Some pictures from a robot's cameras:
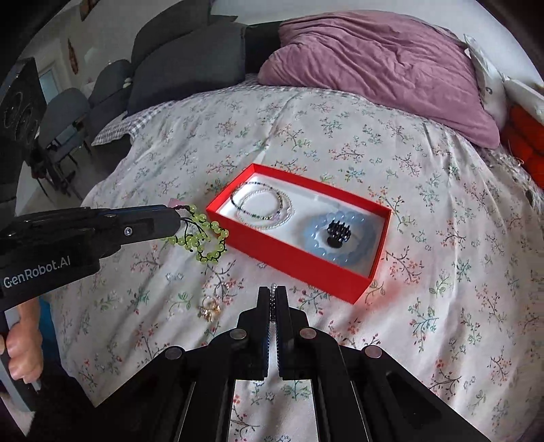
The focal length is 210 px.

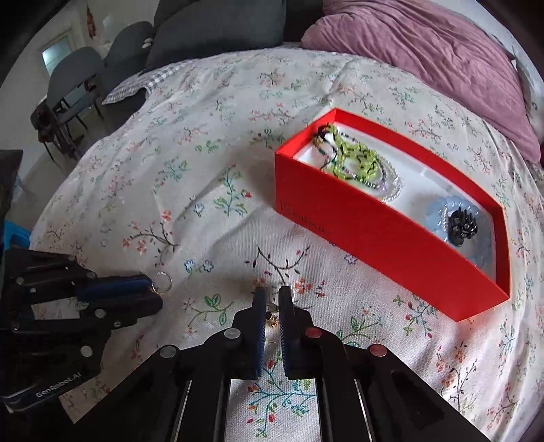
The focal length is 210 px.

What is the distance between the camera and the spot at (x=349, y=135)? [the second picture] 15.1 centimeters
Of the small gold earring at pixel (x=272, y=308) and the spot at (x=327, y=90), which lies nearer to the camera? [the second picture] The small gold earring at pixel (x=272, y=308)
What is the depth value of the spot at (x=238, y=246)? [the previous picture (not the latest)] 23.7 centimeters
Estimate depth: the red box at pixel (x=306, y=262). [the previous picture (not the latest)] 18.3 centimeters
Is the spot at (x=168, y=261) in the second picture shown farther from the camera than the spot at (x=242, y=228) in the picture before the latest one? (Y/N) N
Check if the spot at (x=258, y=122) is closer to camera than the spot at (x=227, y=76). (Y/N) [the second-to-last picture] Y
